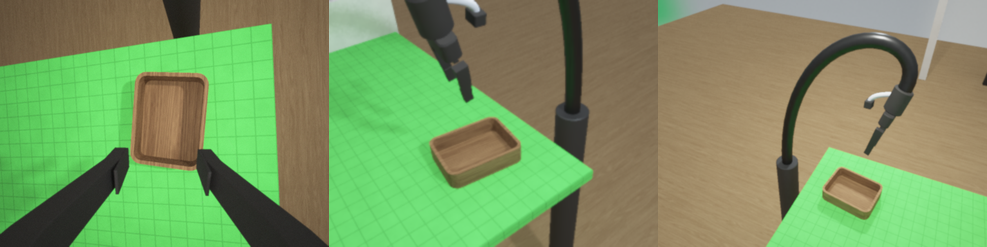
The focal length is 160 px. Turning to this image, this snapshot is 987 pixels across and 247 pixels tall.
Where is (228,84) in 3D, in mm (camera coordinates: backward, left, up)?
(-334, -133, 82)

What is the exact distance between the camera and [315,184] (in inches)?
42.15

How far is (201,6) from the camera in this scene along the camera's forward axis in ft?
3.878

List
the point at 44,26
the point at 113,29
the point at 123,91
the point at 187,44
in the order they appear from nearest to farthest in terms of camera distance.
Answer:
the point at 187,44, the point at 123,91, the point at 113,29, the point at 44,26

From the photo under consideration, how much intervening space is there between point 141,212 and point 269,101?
37.0 centimetres

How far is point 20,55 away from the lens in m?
1.522

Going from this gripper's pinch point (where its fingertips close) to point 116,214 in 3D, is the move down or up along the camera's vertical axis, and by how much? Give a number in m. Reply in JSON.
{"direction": "down", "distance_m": 0.193}

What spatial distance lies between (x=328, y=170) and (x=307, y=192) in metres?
0.194

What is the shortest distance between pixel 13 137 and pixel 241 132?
59.3cm

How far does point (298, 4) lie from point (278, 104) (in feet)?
2.185

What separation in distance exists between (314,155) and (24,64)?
156.0 cm

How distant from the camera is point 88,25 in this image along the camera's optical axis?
1371mm

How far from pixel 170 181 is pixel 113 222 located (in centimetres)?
18.3

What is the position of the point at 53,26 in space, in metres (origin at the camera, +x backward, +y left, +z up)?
(-1.441, 0.997, 0.868)

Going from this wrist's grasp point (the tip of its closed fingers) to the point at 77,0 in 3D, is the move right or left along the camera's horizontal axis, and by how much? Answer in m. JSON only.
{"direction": "left", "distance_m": 0.744}

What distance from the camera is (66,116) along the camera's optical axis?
1.358 feet

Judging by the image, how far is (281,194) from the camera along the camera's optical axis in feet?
3.653

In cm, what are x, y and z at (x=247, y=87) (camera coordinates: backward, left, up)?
(-32.6, -17.0, 7.3)

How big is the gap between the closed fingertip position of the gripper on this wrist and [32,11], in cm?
209.4

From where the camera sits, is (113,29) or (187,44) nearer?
(187,44)

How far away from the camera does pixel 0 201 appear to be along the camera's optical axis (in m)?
0.466

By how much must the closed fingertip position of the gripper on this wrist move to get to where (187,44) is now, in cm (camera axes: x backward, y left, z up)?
(-21.1, -5.1, 19.9)

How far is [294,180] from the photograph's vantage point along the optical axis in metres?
1.096

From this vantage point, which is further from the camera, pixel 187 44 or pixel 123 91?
pixel 123 91

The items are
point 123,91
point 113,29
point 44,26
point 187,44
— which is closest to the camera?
point 187,44

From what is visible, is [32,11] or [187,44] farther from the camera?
[32,11]

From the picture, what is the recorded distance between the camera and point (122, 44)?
1314 mm
